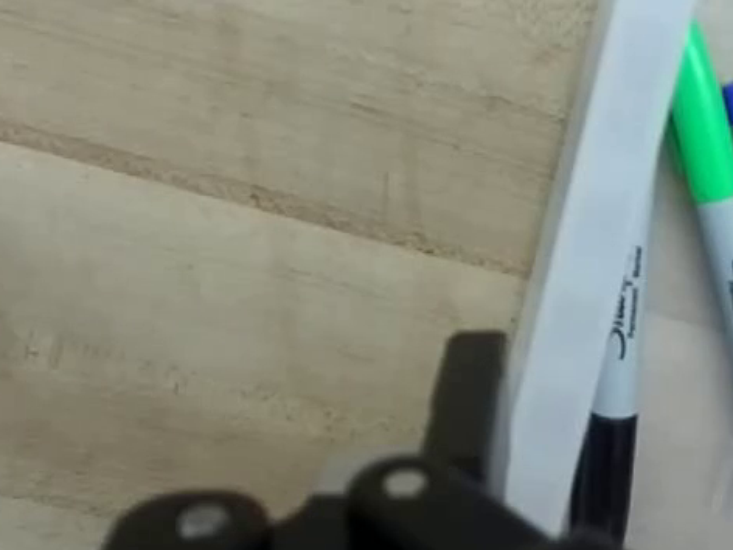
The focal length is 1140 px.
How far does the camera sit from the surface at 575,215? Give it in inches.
6.5 in.
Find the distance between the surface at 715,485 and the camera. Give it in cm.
29.5 cm.
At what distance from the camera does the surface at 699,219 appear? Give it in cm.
27.2 cm.
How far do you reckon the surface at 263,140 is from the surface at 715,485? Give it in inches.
5.8 in.
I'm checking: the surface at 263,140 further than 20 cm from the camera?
Yes.
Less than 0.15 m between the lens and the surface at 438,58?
No.
